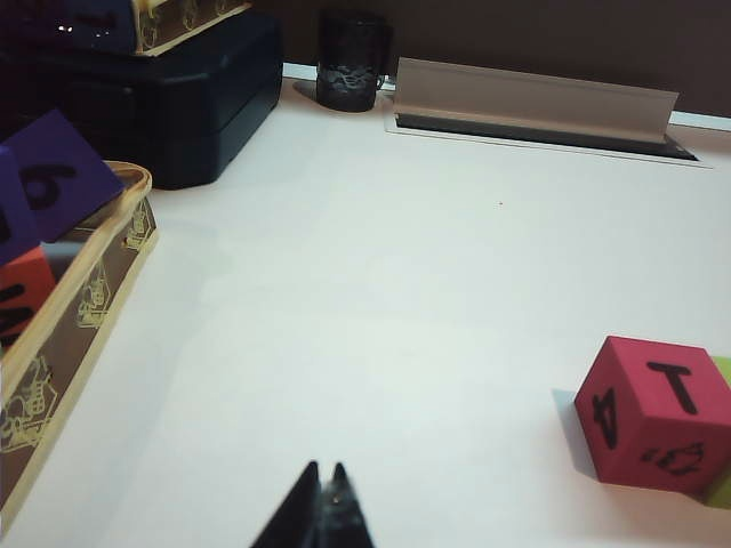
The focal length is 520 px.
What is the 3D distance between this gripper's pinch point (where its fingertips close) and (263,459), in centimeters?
15.5

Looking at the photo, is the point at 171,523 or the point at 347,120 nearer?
the point at 171,523

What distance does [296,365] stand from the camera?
285mm

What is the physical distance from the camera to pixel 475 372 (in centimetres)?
29.7

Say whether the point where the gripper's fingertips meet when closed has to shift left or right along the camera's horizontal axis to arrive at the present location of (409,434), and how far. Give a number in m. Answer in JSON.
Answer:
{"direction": "right", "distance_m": 0.026}

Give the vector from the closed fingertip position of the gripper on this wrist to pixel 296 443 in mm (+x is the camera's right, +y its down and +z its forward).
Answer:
(-28, 41, 150)

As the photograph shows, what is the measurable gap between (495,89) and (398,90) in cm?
12.6

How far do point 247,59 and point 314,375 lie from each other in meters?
0.33

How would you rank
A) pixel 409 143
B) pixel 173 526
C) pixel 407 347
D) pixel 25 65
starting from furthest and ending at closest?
1. pixel 409 143
2. pixel 25 65
3. pixel 407 347
4. pixel 173 526

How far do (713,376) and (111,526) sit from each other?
0.27 metres

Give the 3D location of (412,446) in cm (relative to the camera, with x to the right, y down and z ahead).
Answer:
(1.8, 8.3, 25.1)

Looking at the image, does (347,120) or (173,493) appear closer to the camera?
(173,493)

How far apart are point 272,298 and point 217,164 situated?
16.9 cm

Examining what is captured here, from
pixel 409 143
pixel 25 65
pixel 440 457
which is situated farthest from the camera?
pixel 409 143

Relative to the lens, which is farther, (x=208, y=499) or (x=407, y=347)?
(x=407, y=347)

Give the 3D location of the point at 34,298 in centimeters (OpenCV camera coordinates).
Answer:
(-16.5, 1.1, 25.3)

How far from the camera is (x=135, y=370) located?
270 millimetres

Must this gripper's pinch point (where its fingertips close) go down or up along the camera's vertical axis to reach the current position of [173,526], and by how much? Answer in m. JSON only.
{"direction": "down", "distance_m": 0.062}

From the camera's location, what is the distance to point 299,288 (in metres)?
0.34

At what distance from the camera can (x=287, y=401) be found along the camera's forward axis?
0.27 meters

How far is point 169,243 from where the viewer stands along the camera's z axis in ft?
1.21

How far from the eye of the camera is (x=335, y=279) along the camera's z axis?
0.36 metres

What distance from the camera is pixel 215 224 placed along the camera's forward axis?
39.6cm

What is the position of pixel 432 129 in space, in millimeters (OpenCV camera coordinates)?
(69, -176, 624)

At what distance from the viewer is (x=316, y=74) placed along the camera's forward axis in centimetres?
65.7

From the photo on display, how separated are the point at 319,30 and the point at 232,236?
14.07 inches

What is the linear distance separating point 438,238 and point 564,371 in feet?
0.51
